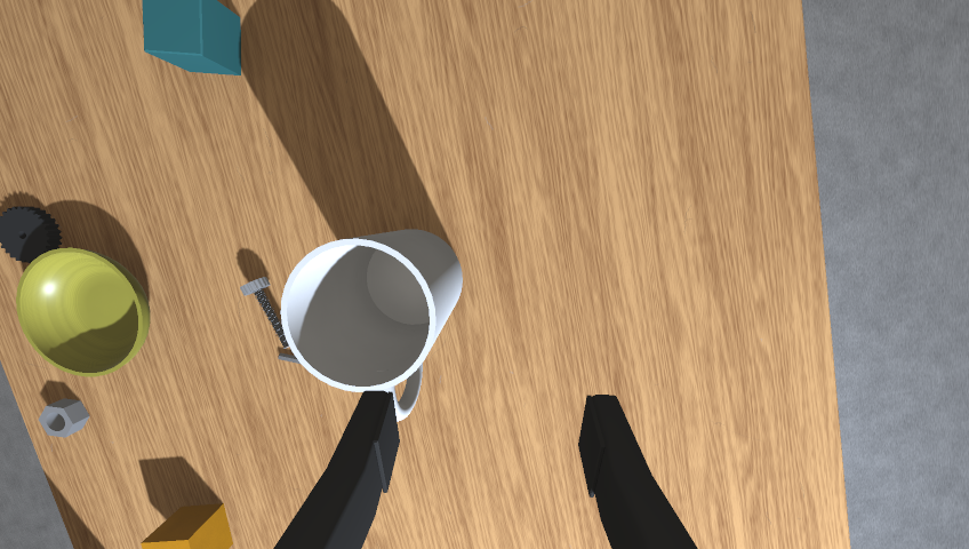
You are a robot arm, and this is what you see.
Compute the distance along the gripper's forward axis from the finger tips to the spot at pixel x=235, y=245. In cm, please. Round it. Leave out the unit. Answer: 19
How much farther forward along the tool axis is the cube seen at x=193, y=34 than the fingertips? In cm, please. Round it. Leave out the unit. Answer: 20
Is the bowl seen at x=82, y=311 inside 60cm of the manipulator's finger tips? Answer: yes
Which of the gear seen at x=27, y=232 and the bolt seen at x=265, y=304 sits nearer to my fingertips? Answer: bolt
